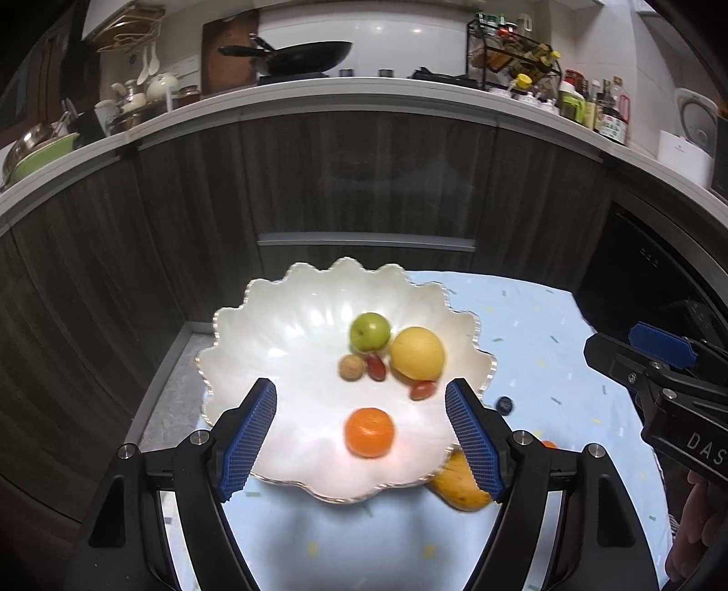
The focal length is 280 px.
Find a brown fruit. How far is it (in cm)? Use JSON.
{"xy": [350, 364], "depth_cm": 28.7}
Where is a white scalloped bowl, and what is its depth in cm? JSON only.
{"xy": [286, 333], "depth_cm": 33.3}
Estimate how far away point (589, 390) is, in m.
0.271
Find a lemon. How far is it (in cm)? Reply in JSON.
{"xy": [418, 352], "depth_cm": 27.1}
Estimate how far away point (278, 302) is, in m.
0.333
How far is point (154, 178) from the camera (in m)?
0.565
